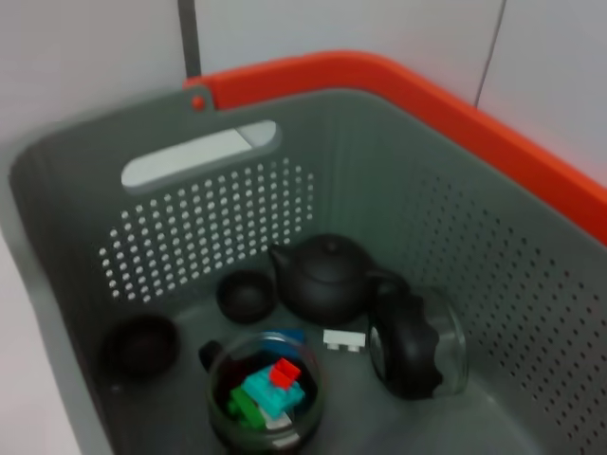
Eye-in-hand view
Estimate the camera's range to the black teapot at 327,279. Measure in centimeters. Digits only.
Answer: 41.6
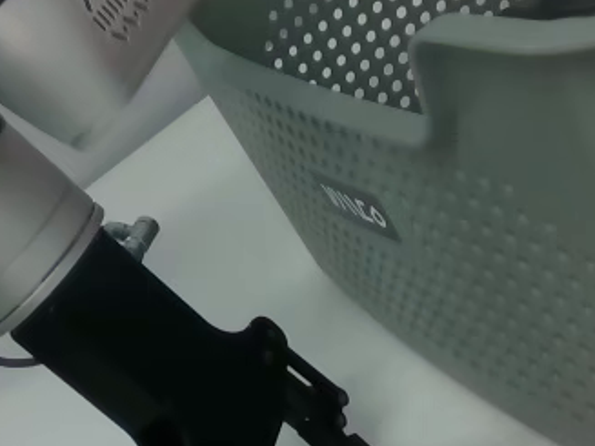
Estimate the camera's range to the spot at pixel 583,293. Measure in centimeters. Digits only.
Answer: 29.5
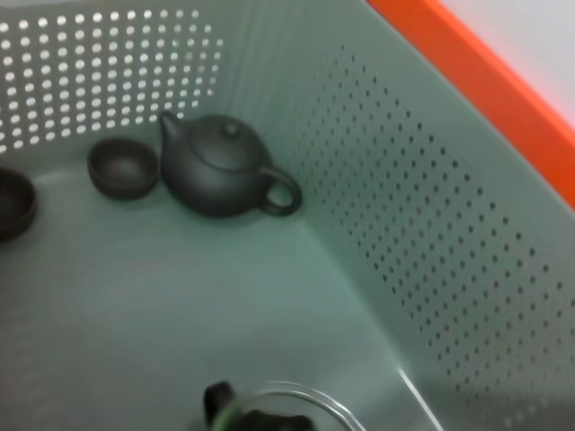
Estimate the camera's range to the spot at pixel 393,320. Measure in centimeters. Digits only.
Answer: 38.1
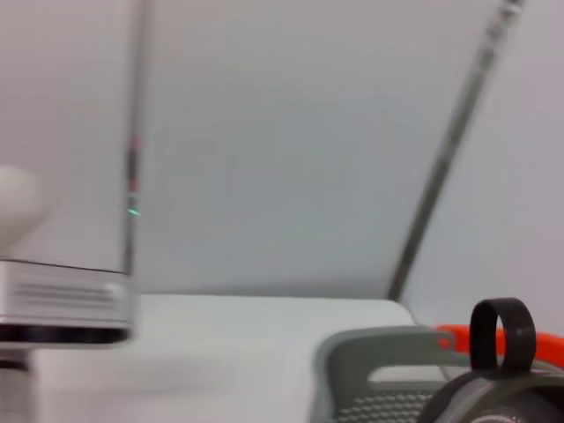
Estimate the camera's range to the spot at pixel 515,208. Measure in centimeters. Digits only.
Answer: 64.5
